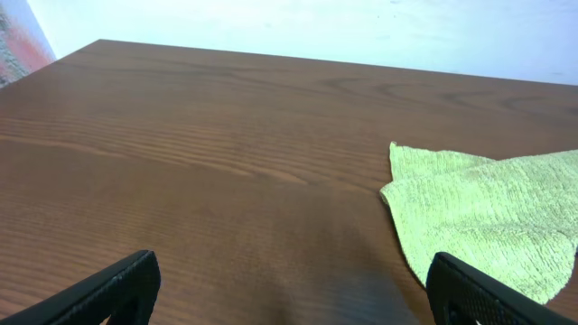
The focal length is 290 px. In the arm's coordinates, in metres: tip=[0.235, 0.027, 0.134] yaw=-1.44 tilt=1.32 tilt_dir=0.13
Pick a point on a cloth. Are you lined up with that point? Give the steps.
Cloth: at (482, 208)
Spot straight below the gripper: below the picture
Gap right in the picture ≈ 0.199 m
Gap up in the picture ≈ 0.146 m
Picture right, in the arm's axes = (cos(yaw), sin(yaw)) = (cos(-1.44), sin(-1.44)) = (0.130, -0.991)
Picture up, in the arm's axes = (-sin(yaw), cos(yaw)) = (0.991, 0.130)
Move = gap right × picture right + gap up × picture up = 0.199 × (0.130, -0.991) + 0.146 × (0.991, 0.130) = (0.171, -0.178) m
Goal = tip + move = (0.235, 0.027) + (0.171, -0.178) = (0.406, -0.151) m
Distance to move = √(0.171² + (-0.178)²) = 0.247 m
Lined up (within 0.02 m)? 0.247 ≥ 0.02, so no
